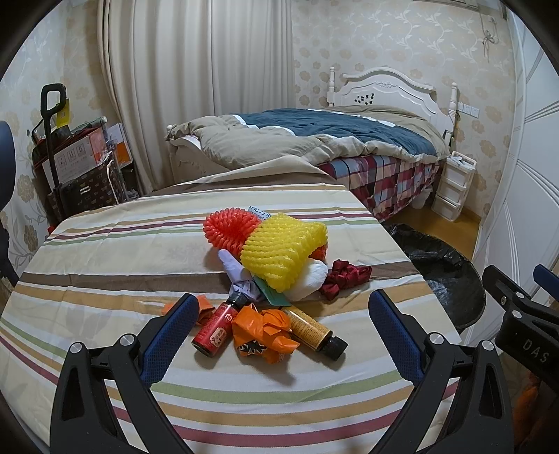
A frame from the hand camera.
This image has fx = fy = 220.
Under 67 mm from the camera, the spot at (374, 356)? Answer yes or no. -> no
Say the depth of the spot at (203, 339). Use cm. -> The camera is 15.9 cm from the spot at (203, 339).
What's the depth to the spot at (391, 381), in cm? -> Its depth is about 13.8 cm.
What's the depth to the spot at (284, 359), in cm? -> 16.6 cm.
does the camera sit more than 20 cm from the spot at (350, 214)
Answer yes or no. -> yes
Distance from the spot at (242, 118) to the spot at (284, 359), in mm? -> Somewhere around 1228 mm.
